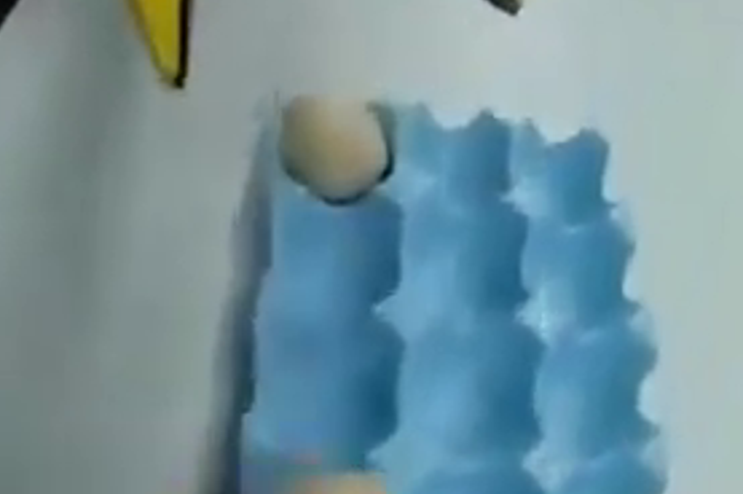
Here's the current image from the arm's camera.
Q: Does the tan egg @ (331,140) surpass 1 inch in width?
A: yep
Q: What's the camera depth reading for the tan egg @ (331,140) in inches? Round it.
A: 8 inches
